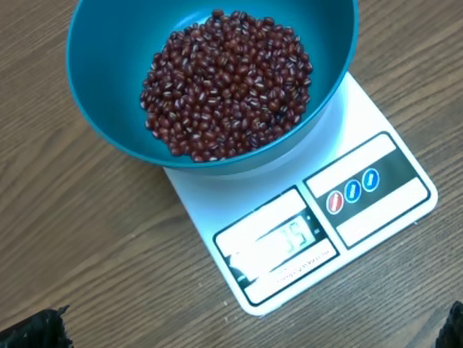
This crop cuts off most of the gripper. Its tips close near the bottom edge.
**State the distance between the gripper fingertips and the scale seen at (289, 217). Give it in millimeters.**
172 millimeters

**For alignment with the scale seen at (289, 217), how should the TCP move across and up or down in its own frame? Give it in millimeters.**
21 millimeters to the right; 58 millimeters down

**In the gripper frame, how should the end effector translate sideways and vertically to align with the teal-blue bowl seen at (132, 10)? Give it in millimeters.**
85 millimeters to the left; 70 millimeters up

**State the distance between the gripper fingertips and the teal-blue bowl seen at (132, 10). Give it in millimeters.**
244 millimeters

